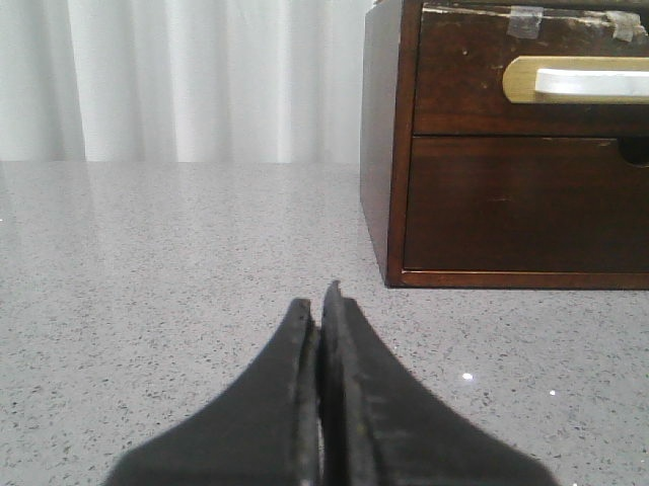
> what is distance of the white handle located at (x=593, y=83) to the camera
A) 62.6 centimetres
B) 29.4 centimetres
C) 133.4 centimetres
B
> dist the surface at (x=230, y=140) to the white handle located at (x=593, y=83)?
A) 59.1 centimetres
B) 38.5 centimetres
A
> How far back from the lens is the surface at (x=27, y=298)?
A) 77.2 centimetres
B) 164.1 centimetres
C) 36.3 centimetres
C
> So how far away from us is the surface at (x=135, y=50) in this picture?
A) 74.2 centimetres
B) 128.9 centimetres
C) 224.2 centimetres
A
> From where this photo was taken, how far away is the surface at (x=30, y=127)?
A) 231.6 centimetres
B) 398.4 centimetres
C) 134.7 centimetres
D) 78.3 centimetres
D
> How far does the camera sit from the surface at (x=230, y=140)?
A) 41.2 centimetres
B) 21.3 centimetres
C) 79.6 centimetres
C
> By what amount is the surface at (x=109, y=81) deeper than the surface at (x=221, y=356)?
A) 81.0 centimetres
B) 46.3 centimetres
B
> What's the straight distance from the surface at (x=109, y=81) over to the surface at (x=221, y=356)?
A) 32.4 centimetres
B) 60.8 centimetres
B
